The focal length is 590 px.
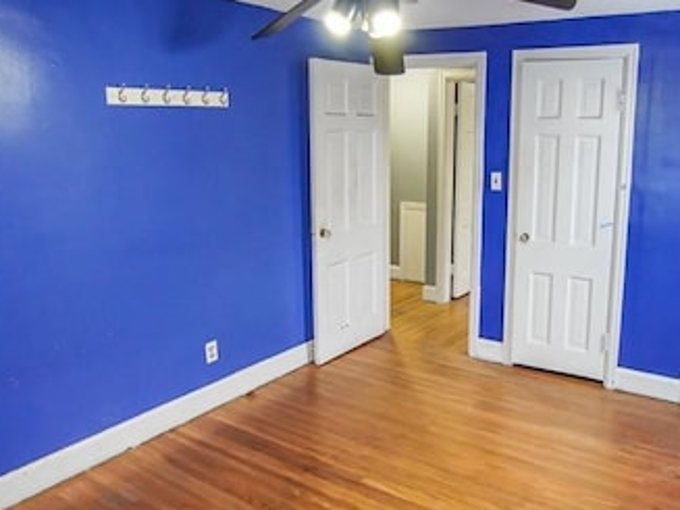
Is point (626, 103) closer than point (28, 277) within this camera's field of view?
No

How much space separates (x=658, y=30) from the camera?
9.95 feet

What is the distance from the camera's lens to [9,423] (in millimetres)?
2699

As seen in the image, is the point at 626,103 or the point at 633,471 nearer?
the point at 633,471

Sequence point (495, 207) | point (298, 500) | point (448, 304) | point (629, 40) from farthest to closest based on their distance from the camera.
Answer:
1. point (448, 304)
2. point (495, 207)
3. point (629, 40)
4. point (298, 500)

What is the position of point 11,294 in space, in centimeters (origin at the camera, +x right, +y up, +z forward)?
(-133, -15, 263)

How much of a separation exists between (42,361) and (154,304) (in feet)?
1.87

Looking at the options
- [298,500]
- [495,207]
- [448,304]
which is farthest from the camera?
[448,304]

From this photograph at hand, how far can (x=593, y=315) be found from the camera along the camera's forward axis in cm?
352

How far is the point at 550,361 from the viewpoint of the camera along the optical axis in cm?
376

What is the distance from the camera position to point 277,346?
3898 mm

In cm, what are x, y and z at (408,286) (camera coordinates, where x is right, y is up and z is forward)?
(74, -31, 600)

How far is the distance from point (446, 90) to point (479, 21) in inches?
58.3

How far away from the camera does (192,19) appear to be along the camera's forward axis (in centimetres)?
311

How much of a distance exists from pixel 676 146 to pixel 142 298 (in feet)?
9.85

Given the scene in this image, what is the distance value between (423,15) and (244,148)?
1.35 meters

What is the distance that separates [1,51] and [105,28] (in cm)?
46

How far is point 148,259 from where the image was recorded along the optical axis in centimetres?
312

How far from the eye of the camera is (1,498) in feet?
8.81

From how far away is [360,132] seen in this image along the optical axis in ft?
13.2

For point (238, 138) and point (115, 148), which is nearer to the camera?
point (115, 148)

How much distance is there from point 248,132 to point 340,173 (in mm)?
717

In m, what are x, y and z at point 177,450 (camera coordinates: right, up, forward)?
(-0.78, -0.96, 3.09)
